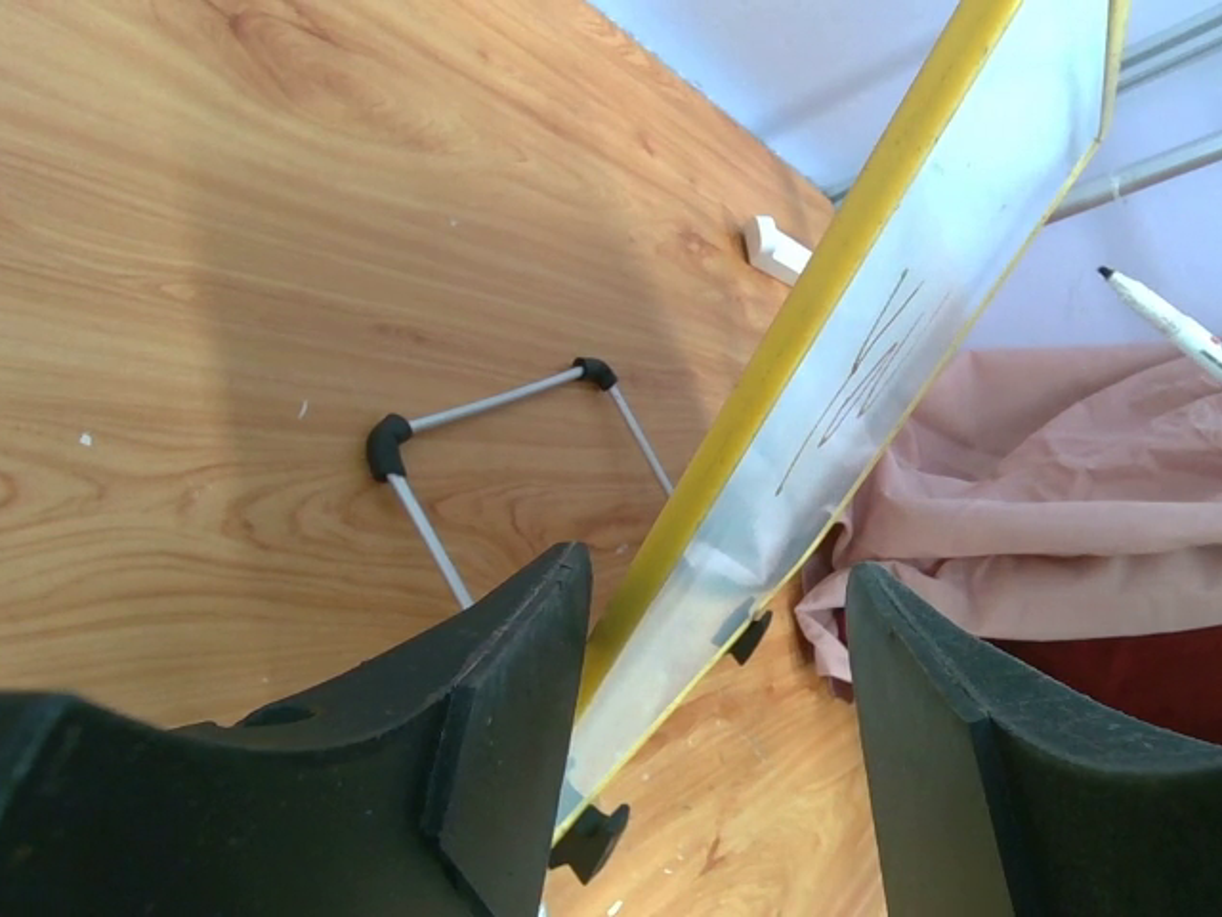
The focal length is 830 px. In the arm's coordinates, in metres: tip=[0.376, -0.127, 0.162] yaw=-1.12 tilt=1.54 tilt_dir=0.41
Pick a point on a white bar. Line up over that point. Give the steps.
White bar: at (398, 482)
Going straight down, the gripper lands at: (709, 571)
Error right in the image ≈ 0.017 m, after correcting for the viewing angle (in raw pixels, the point is left of the landing spot)
Error up in the image ≈ 0.088 m
Image right, in the arm's axes = (cos(yaw), sin(yaw)) = (cos(-1.12), sin(-1.12)) = (0.436, -0.900)
Image up, in the arm's axes = (-sin(yaw), cos(yaw)) = (0.900, 0.436)
Move = error right × image right + error up × image up = 0.017 × (0.436, -0.900) + 0.088 × (0.900, 0.436) = (0.087, 0.023) m
Goal = tip + move = (0.376, -0.127) + (0.087, 0.023) = (0.463, -0.104) m
Length of the move = √(0.087² + 0.023²) = 0.090 m
Already lined up (within 0.02 m)? 0.090 ≥ 0.02, so no
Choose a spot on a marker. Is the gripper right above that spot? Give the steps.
Marker: at (1196, 342)
Going straight down, the gripper lands at: (709, 571)
Error right in the image ≈ 0.142 m
Error up in the image ≈ 0.127 m
Image right, in the arm's axes = (cos(yaw), sin(yaw)) = (cos(-1.12), sin(-1.12)) = (0.436, -0.900)
Image up, in the arm's axes = (-sin(yaw), cos(yaw)) = (0.900, 0.436)
Move = error right × image right + error up × image up = 0.142 × (0.436, -0.900) + 0.127 × (0.900, 0.436) = (0.176, -0.072) m
Goal = tip + move = (0.376, -0.127) + (0.176, -0.072) = (0.552, -0.199) m
Length of the move = √(0.176² + (-0.072)²) = 0.190 m
Lined up (within 0.02 m)? 0.190 ≥ 0.02, so no
